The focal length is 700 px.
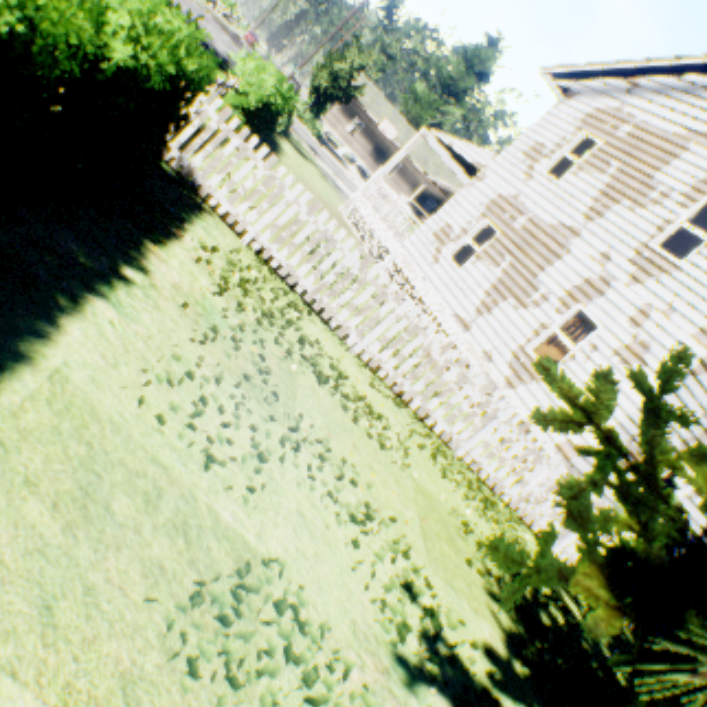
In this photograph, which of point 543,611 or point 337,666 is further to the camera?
point 543,611

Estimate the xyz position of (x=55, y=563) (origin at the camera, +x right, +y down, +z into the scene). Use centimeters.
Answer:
(-143, 99, 341)

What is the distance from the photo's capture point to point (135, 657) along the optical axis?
3433 millimetres

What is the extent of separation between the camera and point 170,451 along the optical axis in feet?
16.2

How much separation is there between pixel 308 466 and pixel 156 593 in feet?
9.53

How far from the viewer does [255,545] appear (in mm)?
5000

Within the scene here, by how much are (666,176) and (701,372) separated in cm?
526

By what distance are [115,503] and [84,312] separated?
1.81 metres

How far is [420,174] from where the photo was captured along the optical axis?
209ft

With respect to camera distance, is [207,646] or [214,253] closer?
[207,646]

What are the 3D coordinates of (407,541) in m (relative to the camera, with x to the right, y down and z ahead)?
(0.52, 1.85, 7.33)

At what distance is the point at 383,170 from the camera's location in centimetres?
2576

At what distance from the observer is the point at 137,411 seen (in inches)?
194

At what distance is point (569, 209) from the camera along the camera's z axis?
17.9 metres

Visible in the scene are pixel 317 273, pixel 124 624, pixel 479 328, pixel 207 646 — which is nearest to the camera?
pixel 124 624

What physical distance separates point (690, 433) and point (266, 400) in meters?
10.7

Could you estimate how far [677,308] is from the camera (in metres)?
14.3

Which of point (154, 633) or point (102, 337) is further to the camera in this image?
point (102, 337)

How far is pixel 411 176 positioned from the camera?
63753mm

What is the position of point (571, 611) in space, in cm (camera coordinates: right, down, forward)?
(320, 376, 1100)

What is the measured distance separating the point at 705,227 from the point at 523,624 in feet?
44.4

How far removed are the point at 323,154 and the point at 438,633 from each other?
40952mm

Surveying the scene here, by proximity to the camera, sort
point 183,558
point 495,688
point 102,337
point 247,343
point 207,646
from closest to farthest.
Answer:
point 207,646, point 183,558, point 102,337, point 495,688, point 247,343
